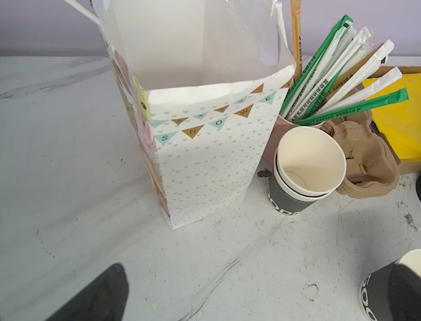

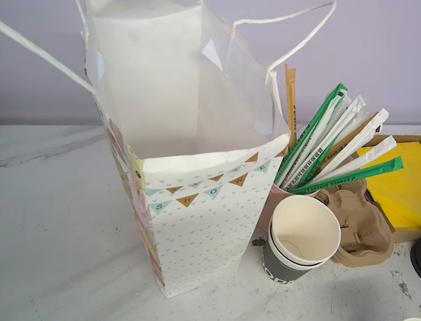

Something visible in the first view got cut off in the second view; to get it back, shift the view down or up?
down

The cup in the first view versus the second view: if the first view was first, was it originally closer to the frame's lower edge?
no

